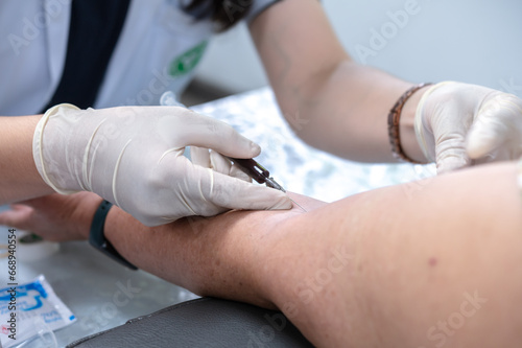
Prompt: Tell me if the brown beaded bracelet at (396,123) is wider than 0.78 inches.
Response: No.

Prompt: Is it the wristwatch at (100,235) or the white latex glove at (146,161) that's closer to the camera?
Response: The white latex glove.

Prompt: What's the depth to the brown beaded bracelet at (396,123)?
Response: 644 millimetres.

